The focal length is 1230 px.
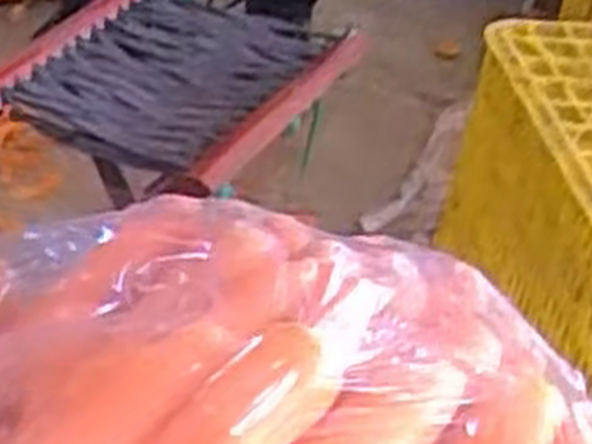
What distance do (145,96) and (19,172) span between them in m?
0.41

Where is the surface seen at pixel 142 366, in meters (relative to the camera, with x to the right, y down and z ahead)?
(-0.070, 0.066, 0.559)

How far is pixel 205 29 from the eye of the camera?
118.6 centimetres

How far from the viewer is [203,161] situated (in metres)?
0.99

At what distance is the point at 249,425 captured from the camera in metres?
0.54

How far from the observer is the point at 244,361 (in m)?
0.54

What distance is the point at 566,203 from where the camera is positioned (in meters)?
1.07

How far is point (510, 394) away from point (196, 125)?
561 millimetres

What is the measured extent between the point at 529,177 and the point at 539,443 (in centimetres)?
59.9

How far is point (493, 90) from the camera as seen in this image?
1.24 metres

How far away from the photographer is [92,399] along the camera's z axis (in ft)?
1.82

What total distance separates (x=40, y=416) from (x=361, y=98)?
115.8 centimetres

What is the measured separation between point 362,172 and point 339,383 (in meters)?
1.17

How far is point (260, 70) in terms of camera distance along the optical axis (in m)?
1.14

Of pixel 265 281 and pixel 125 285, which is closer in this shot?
pixel 265 281

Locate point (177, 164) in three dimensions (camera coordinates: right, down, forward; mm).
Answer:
(-98, -47, 1013)

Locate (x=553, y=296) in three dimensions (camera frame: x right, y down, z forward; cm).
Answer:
(22.7, 6.7, 112.6)

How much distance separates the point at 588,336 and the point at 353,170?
2.297 feet

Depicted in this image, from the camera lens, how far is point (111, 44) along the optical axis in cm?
114.0
